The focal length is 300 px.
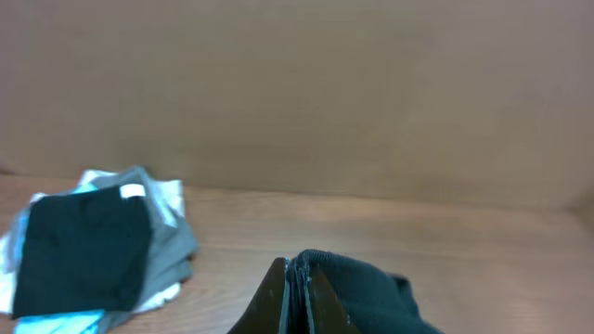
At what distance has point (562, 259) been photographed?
773 mm

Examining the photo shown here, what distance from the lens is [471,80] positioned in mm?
531

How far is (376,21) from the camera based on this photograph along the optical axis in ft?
1.456

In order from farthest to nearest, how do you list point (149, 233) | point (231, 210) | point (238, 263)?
point (231, 210) > point (238, 263) > point (149, 233)

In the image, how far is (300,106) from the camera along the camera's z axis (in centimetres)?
55.9

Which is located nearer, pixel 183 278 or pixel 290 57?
pixel 290 57

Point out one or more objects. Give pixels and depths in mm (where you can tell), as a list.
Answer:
- black fabric [357,288]
- cardboard-brown wall [297,93]: 536 mm

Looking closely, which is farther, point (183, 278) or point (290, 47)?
point (183, 278)

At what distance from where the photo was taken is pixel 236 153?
65.2 cm

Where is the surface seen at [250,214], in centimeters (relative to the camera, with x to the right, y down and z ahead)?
(-11.3, 11.0, 71.0)

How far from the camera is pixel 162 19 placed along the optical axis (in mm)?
427

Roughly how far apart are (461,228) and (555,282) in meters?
0.235

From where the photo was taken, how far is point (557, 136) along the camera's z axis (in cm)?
64.9

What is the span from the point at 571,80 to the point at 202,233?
77.5 cm

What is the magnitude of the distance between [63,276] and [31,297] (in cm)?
4.2

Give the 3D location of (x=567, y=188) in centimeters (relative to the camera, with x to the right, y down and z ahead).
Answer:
(72.3, 5.6, 80.1)

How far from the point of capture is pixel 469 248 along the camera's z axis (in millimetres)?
748

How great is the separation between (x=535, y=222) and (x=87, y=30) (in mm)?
1120
